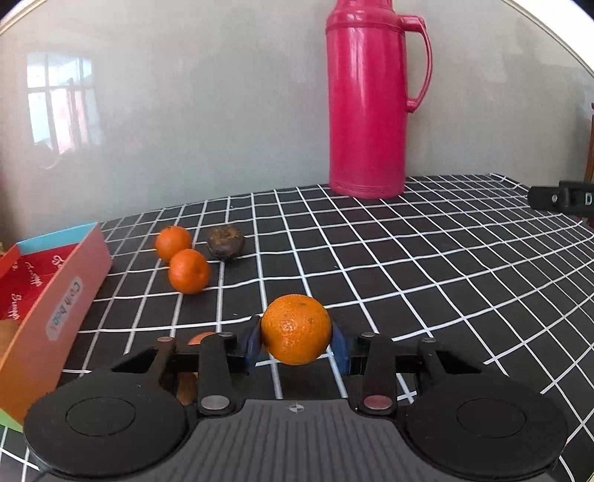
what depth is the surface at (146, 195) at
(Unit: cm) 45 centimeters.
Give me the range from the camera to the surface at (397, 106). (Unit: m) 0.36 meters.
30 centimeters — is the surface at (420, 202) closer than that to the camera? No.
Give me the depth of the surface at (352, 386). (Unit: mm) 160 millimeters.
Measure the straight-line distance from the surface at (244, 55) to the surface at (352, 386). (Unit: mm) 488 millimeters.
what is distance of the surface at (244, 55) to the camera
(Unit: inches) 15 inches.
